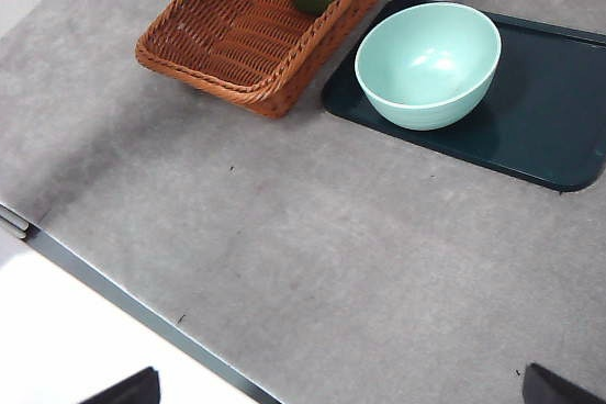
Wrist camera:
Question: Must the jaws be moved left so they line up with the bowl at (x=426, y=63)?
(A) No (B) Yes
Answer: (A) No

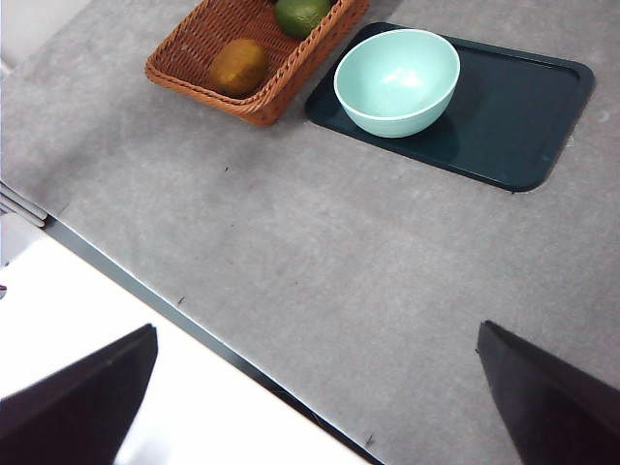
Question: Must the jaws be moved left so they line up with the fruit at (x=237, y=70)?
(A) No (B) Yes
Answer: (B) Yes

